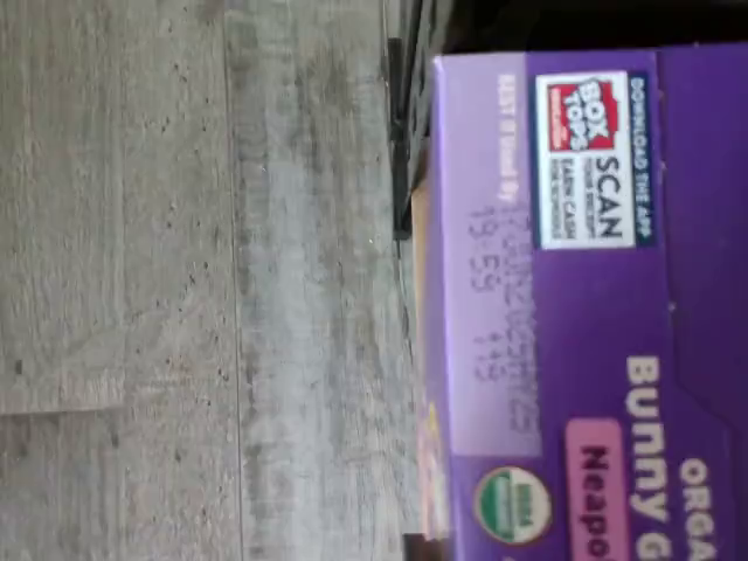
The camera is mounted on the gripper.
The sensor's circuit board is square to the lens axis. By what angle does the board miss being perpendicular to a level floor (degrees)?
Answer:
82
